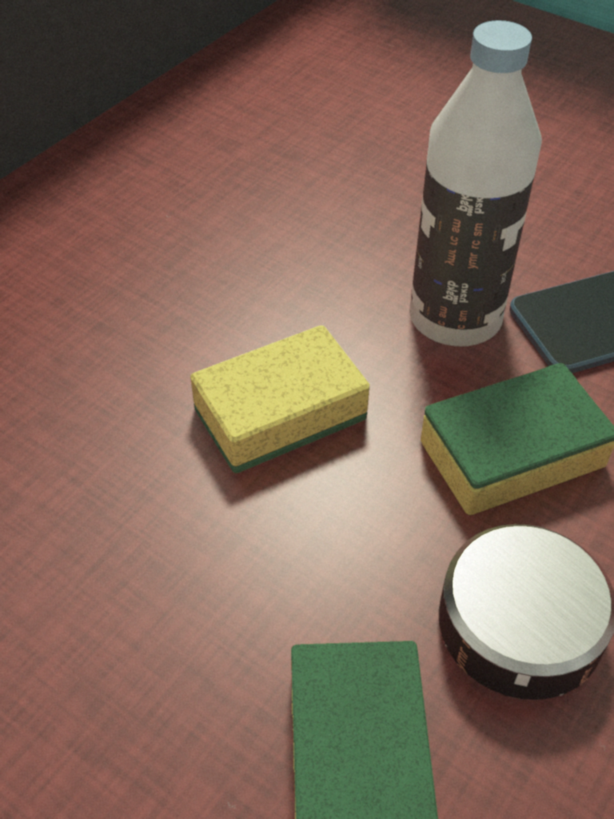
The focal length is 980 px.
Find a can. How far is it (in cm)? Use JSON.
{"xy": [526, 612], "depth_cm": 47.5}
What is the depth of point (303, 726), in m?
0.443
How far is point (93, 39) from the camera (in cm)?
77.0
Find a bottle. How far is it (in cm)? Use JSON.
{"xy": [476, 193], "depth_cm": 55.0}
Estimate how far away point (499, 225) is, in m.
0.569
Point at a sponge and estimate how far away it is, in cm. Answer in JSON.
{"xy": [516, 437], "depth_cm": 55.1}
